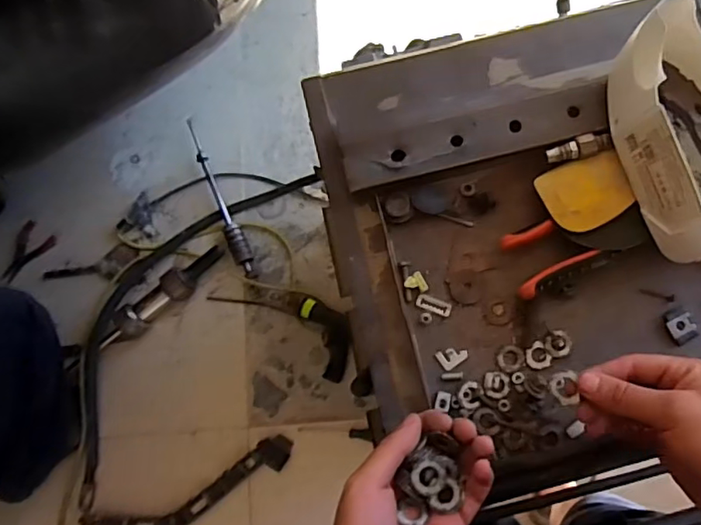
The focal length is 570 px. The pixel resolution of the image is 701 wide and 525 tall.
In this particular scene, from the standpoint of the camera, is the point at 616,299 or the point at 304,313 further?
the point at 304,313

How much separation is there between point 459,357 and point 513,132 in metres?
0.192

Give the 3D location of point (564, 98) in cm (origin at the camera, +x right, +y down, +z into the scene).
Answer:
(17.9, -13.6, 44.9)

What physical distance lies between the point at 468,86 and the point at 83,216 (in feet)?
4.237

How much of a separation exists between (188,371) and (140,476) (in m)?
0.248

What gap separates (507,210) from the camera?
1.535ft

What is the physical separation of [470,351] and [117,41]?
1308 millimetres

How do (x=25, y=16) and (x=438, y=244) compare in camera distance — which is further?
(x=25, y=16)

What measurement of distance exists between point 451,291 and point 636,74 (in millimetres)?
218

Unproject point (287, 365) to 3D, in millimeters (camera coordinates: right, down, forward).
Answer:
(-141, 246, 1391)

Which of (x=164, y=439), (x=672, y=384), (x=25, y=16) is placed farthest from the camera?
(x=164, y=439)

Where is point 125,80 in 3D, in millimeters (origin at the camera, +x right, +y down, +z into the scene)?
(-532, -442, 1492)

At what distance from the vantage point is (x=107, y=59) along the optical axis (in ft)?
4.742

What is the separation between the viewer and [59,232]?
1553 mm

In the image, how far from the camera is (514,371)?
1.479 ft

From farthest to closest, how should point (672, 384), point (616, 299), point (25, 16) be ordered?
point (25, 16)
point (616, 299)
point (672, 384)

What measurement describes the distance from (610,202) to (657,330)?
0.116m

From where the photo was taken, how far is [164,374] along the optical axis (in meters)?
1.438

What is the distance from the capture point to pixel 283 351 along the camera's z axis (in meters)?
1.399

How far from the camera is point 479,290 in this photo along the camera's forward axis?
1.528ft

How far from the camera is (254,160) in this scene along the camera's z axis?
1523mm

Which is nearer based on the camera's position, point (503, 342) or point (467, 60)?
point (503, 342)

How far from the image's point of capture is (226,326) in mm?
1438
